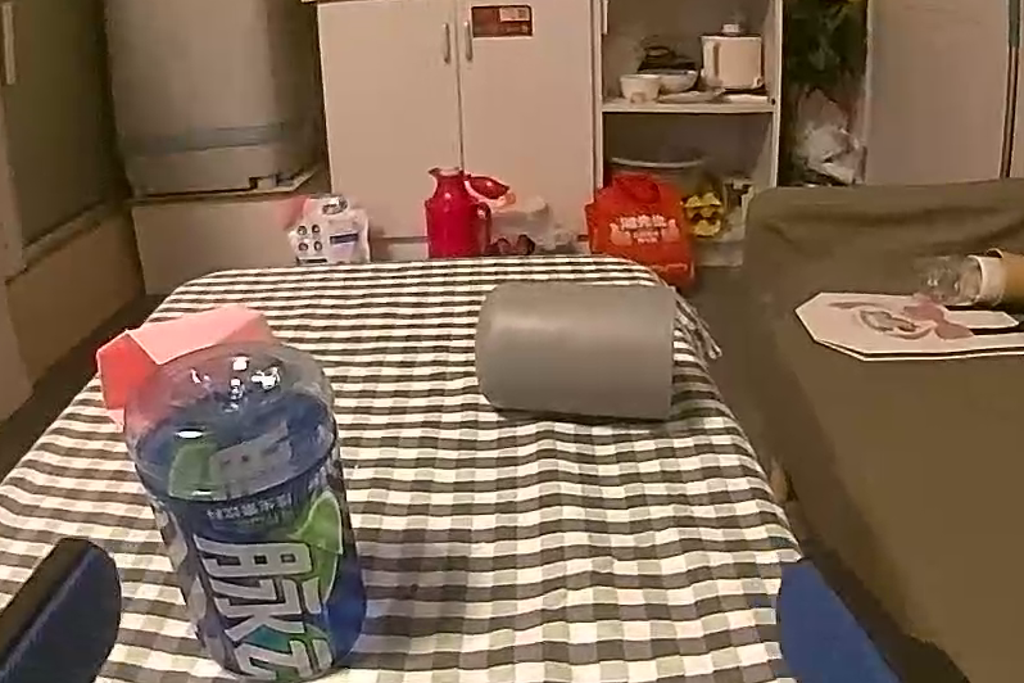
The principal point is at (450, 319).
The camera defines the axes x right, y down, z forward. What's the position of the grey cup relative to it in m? (0.064, 0.015, 0.399)
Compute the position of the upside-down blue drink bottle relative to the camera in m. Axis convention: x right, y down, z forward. (-0.061, 0.062, 0.235)
